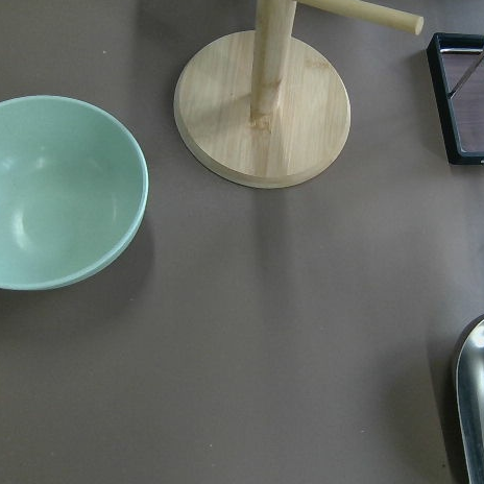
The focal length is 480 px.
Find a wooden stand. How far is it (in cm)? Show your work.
Position in the image: (264, 113)
Opposite edges: (228, 35), (349, 116)
Apparent span = √((349 − 228)² + (116 − 35)²) = 146 px
Real span ≈ 12.7 cm
Depth = focal length × real span ÷ apparent span = 480 × 12.7 ÷ 146 = 41.8 cm
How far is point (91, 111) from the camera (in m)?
0.329
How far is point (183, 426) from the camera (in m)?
0.325
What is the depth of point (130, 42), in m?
0.416
